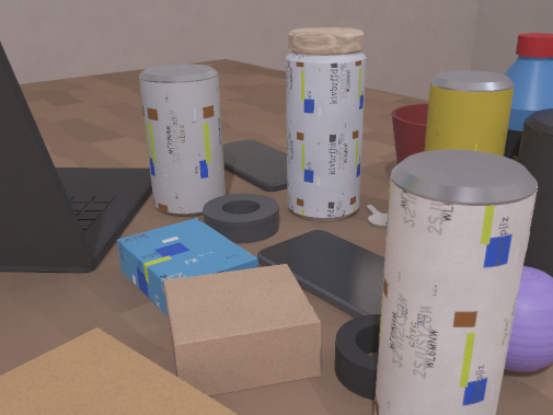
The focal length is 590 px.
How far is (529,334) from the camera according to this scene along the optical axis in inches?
11.27

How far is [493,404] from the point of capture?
24.0 centimetres

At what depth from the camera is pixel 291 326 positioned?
29.9cm

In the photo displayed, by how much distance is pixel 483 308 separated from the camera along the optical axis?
0.213m

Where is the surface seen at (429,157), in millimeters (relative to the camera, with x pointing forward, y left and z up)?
(232, -60, 20)

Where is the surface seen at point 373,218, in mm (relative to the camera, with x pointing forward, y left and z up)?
(508, -84, -10)

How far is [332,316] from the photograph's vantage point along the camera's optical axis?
1.216ft

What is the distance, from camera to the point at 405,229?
21.5 cm

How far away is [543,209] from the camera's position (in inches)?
14.86

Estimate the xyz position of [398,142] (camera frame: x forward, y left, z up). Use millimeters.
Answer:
(531, -109, 57)

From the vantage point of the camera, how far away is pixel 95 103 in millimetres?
969

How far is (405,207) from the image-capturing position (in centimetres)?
21.3
